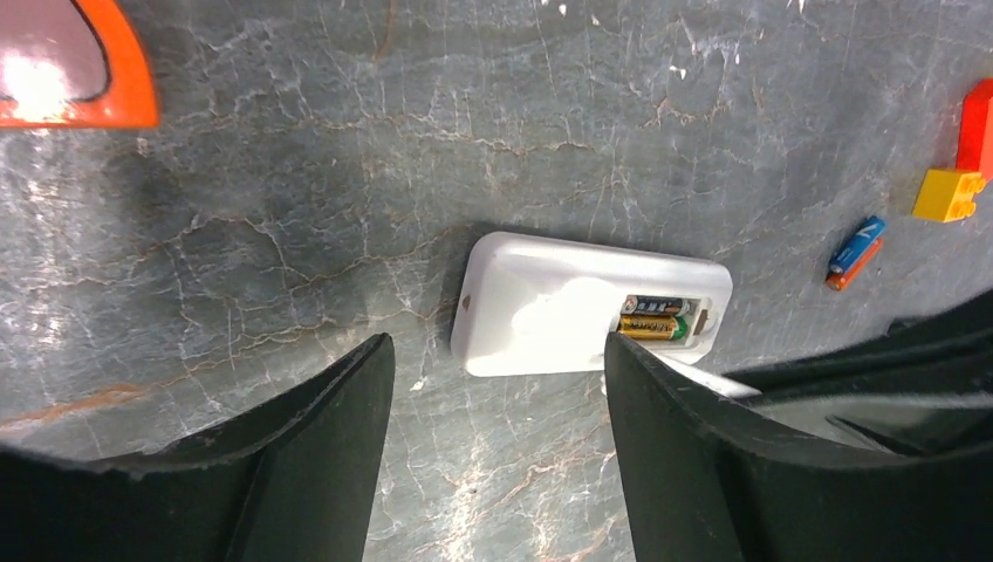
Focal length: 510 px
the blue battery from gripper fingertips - 278 millimetres
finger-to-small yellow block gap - 344 millimetres
